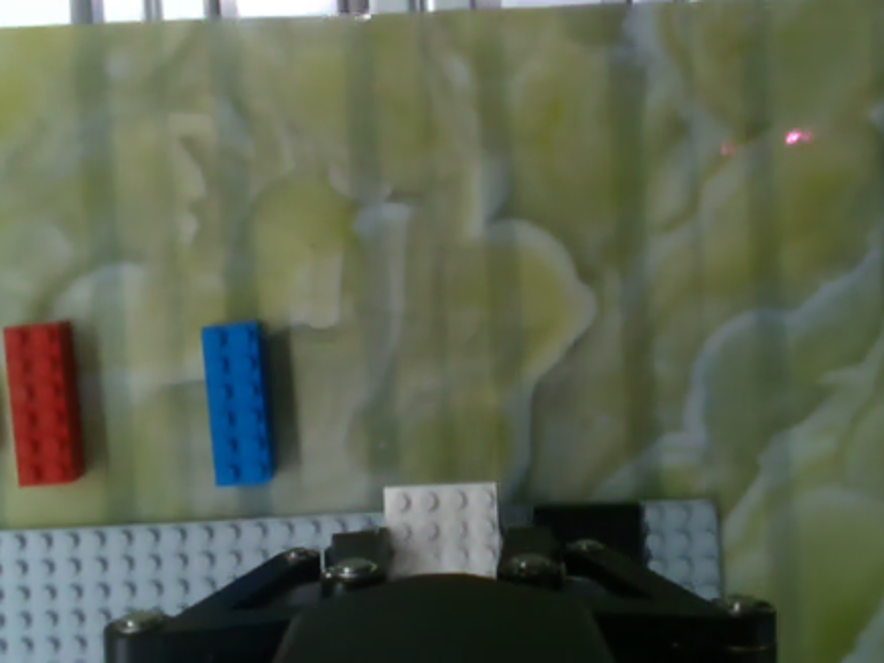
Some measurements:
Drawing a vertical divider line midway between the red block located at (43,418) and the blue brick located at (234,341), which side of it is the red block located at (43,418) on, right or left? left
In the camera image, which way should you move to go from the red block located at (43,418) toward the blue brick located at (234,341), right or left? right
